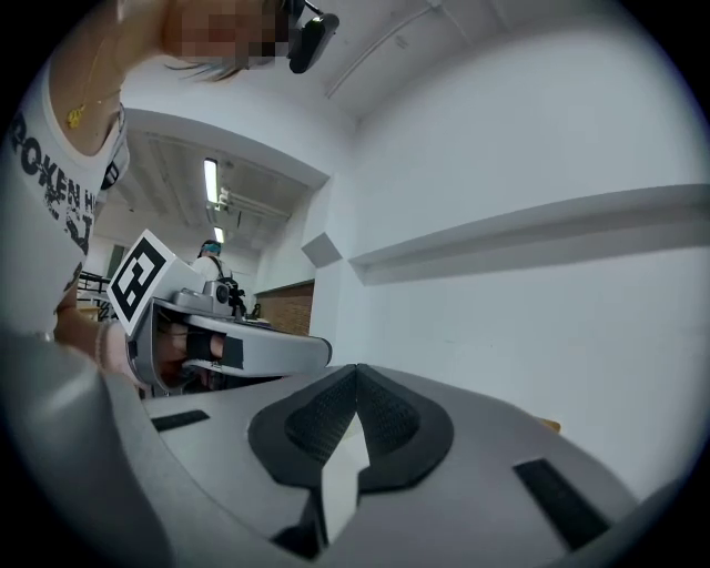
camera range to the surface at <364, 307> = 1157 millimeters
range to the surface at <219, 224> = 3702 millimeters
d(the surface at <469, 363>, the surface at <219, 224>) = 5643 millimeters
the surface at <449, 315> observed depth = 692 millimeters
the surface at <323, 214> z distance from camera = 1160 millimeters
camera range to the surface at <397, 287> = 957 millimeters
